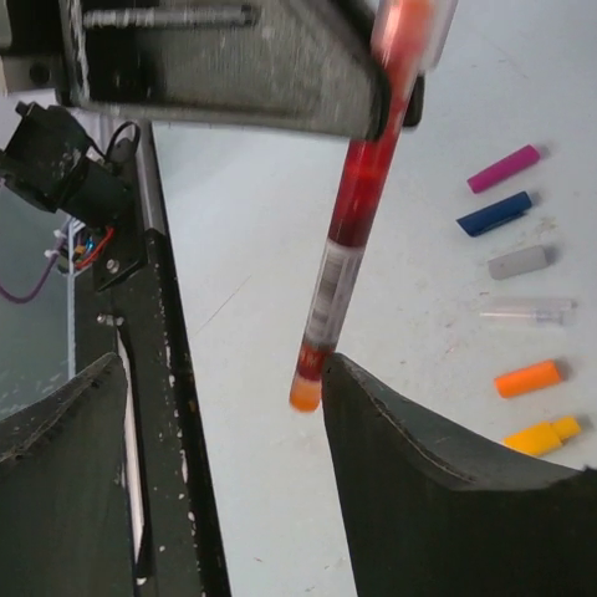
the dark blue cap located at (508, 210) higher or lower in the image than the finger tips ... Higher
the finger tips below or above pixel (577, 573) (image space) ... Above
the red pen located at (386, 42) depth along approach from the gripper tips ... 2 cm
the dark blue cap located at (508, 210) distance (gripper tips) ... 25 cm
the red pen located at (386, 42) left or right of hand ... Right
